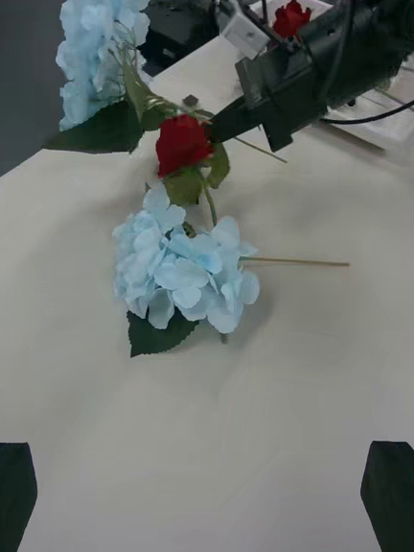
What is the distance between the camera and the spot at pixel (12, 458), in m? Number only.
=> 0.10
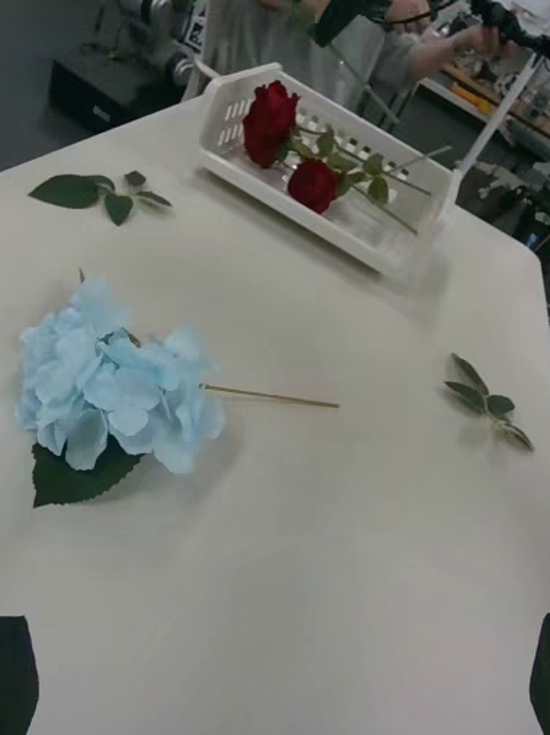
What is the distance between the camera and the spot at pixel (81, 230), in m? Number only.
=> 0.60
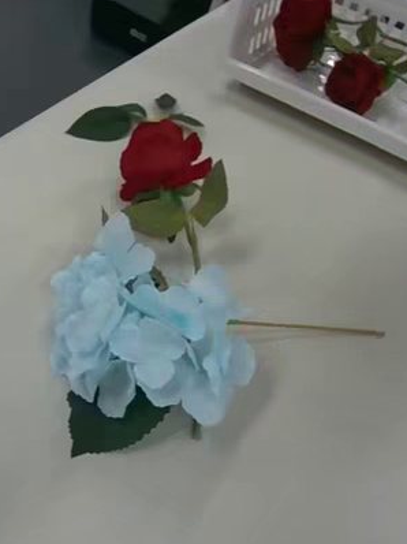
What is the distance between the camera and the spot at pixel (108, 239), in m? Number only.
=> 0.38
